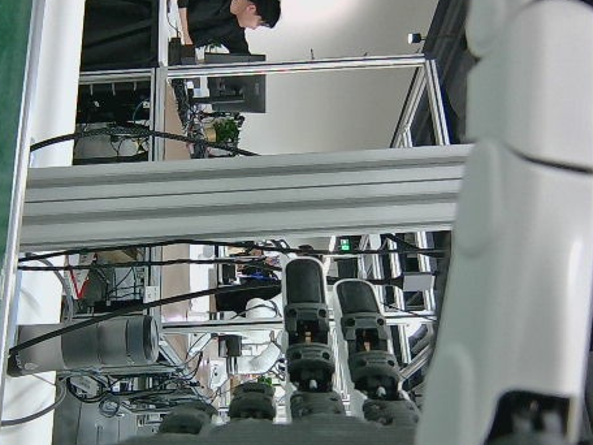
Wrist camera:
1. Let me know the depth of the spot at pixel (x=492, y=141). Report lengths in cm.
7.3 centimeters
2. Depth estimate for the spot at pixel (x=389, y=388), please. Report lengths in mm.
201 millimeters
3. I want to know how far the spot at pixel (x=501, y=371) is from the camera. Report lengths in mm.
66 millimeters
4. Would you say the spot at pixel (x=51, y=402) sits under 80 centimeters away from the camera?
Nope
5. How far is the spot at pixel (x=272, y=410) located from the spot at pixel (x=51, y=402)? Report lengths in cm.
96.7 centimeters
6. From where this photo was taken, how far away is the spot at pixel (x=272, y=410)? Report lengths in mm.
192 millimeters
